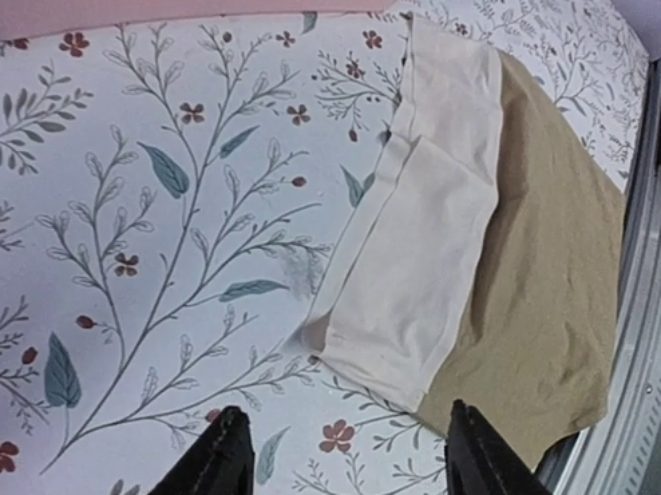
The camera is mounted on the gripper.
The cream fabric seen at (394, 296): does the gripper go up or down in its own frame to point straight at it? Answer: down
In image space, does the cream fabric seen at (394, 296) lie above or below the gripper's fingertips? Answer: above
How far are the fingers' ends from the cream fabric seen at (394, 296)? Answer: roughly 6.3 in
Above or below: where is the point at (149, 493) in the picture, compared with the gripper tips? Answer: below
